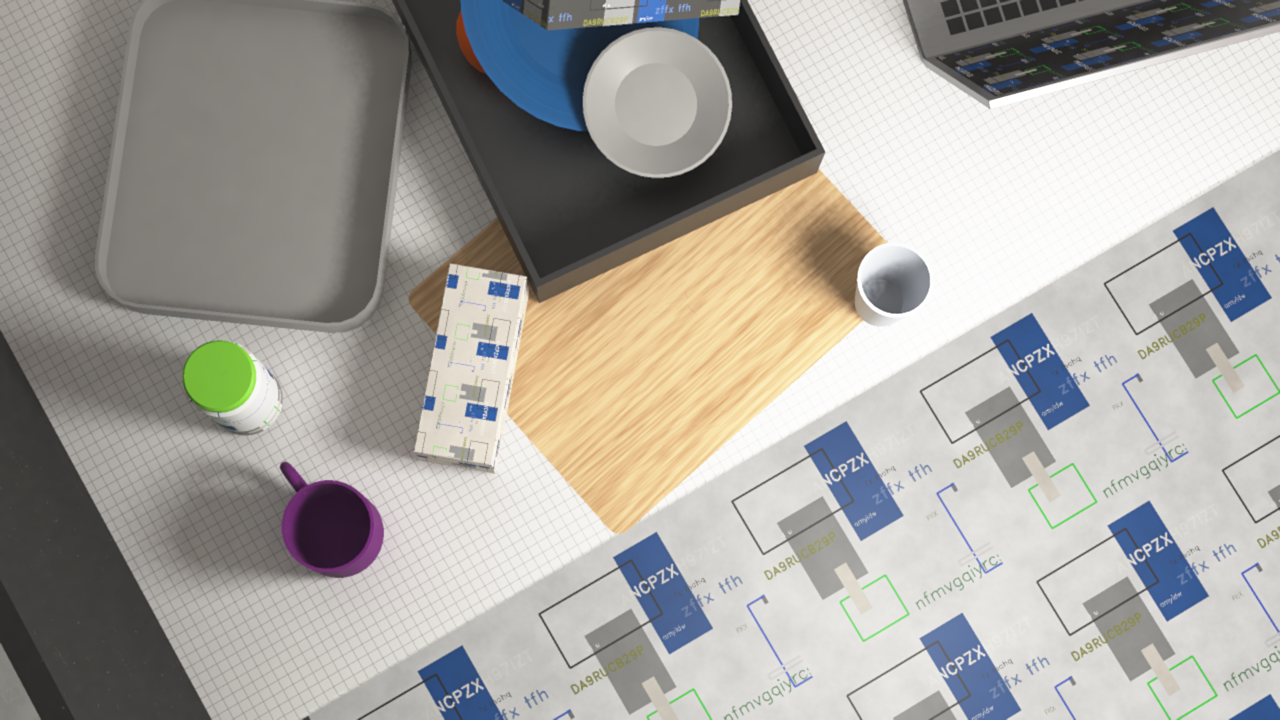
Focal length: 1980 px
Question: I want the depth gap: how far behind the box @ (472, 368) is the surface at (741, 551)? Report lengths in meters. A rough figure will do. Digits only.
Answer: 0.7

Question: which is nearer, the surface at (925, 462) or the tray @ (255, 162)
Answer: tray @ (255, 162)

Question: At what distance from the camera does the plate @ (657, 102) appear? Report lengths in meters. A rough figure will do. Digits only.
Answer: 1.9

Question: please estimate depth for the surface at (245, 515)
Report lengths in meters. A rough figure will do. Digits only.
Answer: 1.9

Question: The cup @ (892, 284) to the box @ (472, 368), how far? Report lengths in meters. A rough figure will do. Digits only.
Answer: 0.4

Question: Give me the direct distance from the surface at (1131, 98) to the plate @ (657, 102). Report lengths in meters. A rough figure will do. Digits only.
Answer: 0.5

Question: distance from the tray @ (255, 162) to the surface at (925, 462)? Report lengths in meters. A rough figure will do. Digits only.
Answer: 1.0

